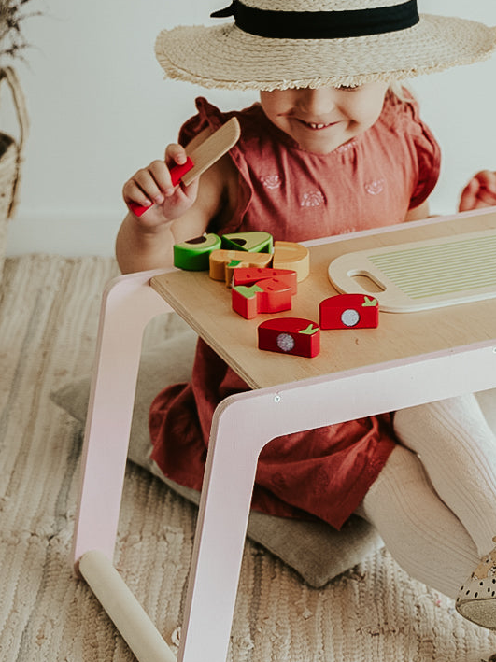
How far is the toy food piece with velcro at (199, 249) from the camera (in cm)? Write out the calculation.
Edges: (173, 247), (220, 247)
Actual size: about 4.6 cm
Size in the image = 220 - 173 = 47 px
Focal length: about 1190 px
Depth = focal length * actual size / size in the image = 1190 * 4.6 / 47 = 116.5 cm
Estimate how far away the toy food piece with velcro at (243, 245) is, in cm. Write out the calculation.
Edges: (220, 237), (273, 244)
Actual size: about 5.4 cm
Size in the image = sqrt((273 - 220)^2 + (244 - 237)^2) = 53 px
Depth = focal length * actual size / size in the image = 1190 * 5.4 / 53 = 121.2 cm
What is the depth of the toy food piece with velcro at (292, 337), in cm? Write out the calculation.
Edges: (257, 330), (319, 340)
Actual size: about 5.4 cm
Size in the image = sqrt((319 - 257)^2 + (340 - 330)^2) = 63 px
Depth = focal length * actual size / size in the image = 1190 * 5.4 / 63 = 102.0 cm
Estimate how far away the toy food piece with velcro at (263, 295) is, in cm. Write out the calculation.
Edges: (230, 284), (297, 284)
Actual size: about 6.2 cm
Size in the image = 297 - 230 = 67 px
Depth = focal length * actual size / size in the image = 1190 * 6.2 / 67 = 110.1 cm
